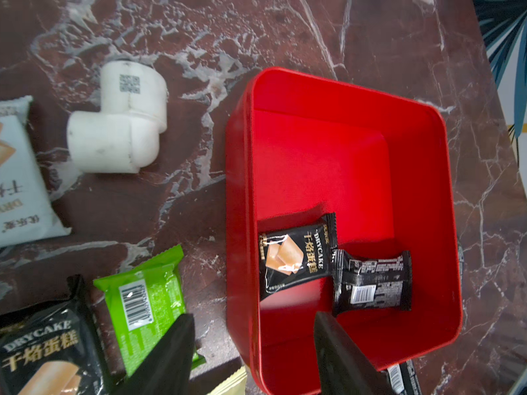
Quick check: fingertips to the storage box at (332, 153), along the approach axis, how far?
14.9 centimeters
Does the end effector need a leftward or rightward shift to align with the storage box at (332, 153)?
Right
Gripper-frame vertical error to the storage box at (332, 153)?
Up by 2.5 centimeters
